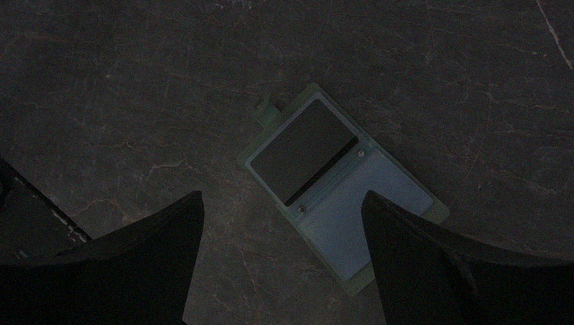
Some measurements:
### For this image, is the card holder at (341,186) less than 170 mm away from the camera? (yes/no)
no

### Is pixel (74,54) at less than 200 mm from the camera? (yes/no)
no

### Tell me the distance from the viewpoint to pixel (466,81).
roughly 239 mm

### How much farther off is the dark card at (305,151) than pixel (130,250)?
roughly 181 mm

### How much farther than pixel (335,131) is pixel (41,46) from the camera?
roughly 103 mm

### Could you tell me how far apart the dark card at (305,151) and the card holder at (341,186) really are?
roughly 45 mm

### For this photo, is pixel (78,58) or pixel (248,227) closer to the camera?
pixel (248,227)

